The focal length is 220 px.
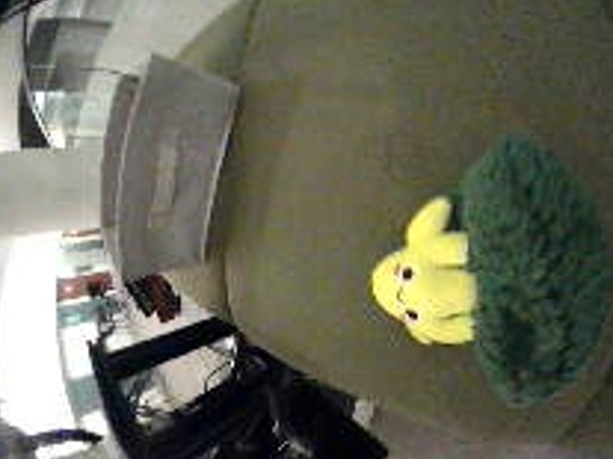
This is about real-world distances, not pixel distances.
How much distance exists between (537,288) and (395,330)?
0.161 m

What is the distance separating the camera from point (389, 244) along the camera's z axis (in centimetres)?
19.7

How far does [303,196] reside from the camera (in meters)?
0.254

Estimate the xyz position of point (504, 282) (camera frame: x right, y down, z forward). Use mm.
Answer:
(88, 23, 73)

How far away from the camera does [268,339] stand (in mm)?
332

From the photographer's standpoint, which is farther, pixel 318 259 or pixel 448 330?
pixel 318 259

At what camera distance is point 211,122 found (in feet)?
1.052

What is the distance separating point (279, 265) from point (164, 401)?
16.437 feet

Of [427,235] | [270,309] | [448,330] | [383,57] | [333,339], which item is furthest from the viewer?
[270,309]

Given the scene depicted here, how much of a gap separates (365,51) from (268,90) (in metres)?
0.145

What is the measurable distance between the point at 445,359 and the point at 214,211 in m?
0.402

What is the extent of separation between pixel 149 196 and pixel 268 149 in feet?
0.608

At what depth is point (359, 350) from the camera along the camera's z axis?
0.227 metres

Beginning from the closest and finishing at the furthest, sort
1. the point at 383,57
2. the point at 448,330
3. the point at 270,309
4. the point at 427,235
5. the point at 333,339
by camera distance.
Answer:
the point at 448,330 < the point at 427,235 < the point at 383,57 < the point at 333,339 < the point at 270,309

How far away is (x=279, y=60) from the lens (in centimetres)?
27.0

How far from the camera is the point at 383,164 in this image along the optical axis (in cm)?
19.6

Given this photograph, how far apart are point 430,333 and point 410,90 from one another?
206mm

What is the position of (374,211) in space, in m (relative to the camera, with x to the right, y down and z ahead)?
(0.064, -0.017, 0.204)

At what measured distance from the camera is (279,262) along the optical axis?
28.8 centimetres

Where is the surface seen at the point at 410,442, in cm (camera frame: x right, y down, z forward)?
(38.3, 84.8, 57.8)

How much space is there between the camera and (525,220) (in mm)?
63

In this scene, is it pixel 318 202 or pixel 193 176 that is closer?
pixel 318 202

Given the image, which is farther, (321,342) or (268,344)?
(268,344)
